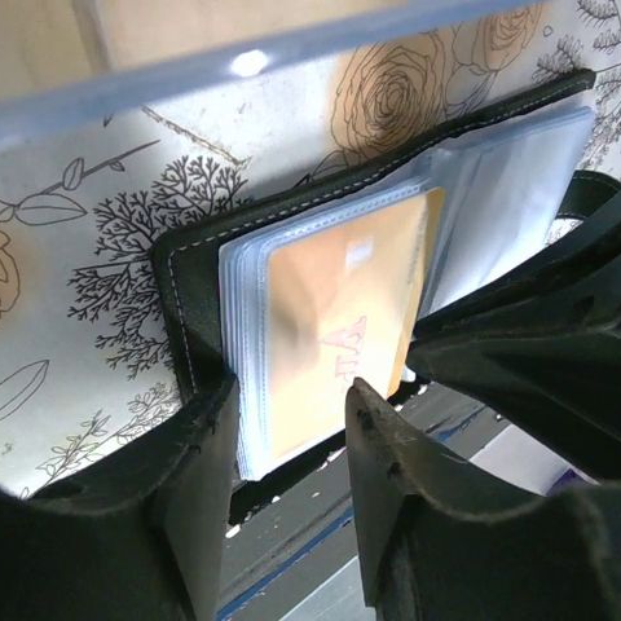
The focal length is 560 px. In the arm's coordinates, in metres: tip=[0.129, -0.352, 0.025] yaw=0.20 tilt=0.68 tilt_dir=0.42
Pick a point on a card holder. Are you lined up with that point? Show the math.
Card holder: pixel (185, 249)
Going straight down, the gripper lands at: (280, 379)
Offset right in the image ≈ -0.018 m
Offset up in the image ≈ 0.047 m
Image right, in the arm's axes = (cos(yaw), sin(yaw)) = (cos(0.20), sin(0.20)) = (0.980, 0.199)
Image up, in the arm's axes = (-sin(yaw), cos(yaw)) = (-0.199, 0.980)
Move = offset right × image right + offset up × image up = -0.018 × (0.980, 0.199) + 0.047 × (-0.199, 0.980) = (-0.027, 0.042) m
New position = tip + move = (0.129, -0.352) + (-0.027, 0.042) = (0.102, -0.310) m
Distance to move = √((-0.027)² + 0.042²) = 0.050 m
Lined up (within 0.02 m)? 0.050 ≥ 0.02, so no
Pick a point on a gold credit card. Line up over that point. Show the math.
Gold credit card: pixel (344, 274)
Going straight down, the gripper lands at: (280, 379)
Offset right in the image ≈ 0.020 m
Offset up in the image ≈ 0.027 m
Image right, in the arm's axes = (cos(yaw), sin(yaw)) = (cos(0.20), sin(0.20)) = (0.980, 0.199)
Image up, in the arm's axes = (-sin(yaw), cos(yaw)) = (-0.199, 0.980)
Move = offset right × image right + offset up × image up = 0.020 × (0.980, 0.199) + 0.027 × (-0.199, 0.980) = (0.014, 0.030) m
New position = tip + move = (0.129, -0.352) + (0.014, 0.030) = (0.143, -0.322) m
Distance to move = √(0.014² + 0.030²) = 0.033 m
Lined up to begin with (within 0.02 m)? 0.033 ≥ 0.02, so no
